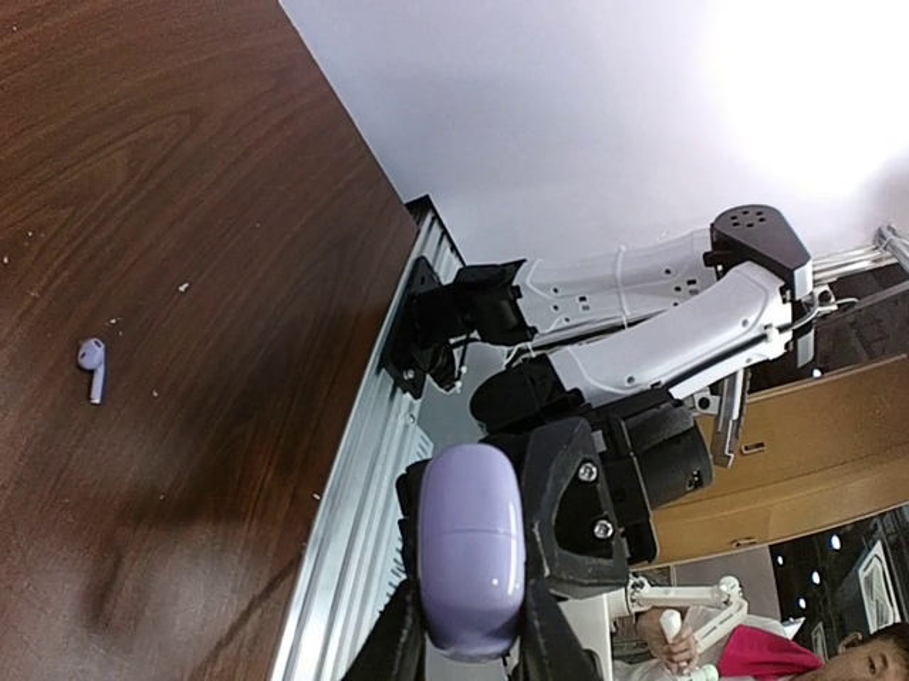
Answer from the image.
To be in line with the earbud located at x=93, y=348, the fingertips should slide 203 millimeters to the left.
